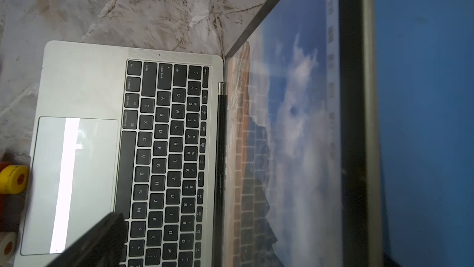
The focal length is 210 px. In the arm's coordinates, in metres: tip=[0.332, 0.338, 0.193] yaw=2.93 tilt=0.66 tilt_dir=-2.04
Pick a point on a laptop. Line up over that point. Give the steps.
Laptop: at (228, 150)
Going straight down, the gripper lands at: (198, 170)
Offset right in the image ≈ 0.034 m
Offset up in the image ≈ 0.024 m
Image right, in the arm's axes = (cos(yaw), sin(yaw)) = (cos(2.93), sin(2.93)) = (-0.978, 0.210)
Image up, in the arm's axes = (-sin(yaw), cos(yaw)) = (-0.210, -0.978)
Move = offset right × image right + offset up × image up = 0.034 × (-0.978, 0.210) + 0.024 × (-0.210, -0.978) = (-0.038, -0.016) m
New position = tip + move = (0.332, 0.338) + (-0.038, -0.016) = (0.294, 0.322) m
Distance to move = √((-0.038)² + (-0.016)²) = 0.041 m
Lined up to begin with (within 0.02 m)? 0.041 ≥ 0.02, so no
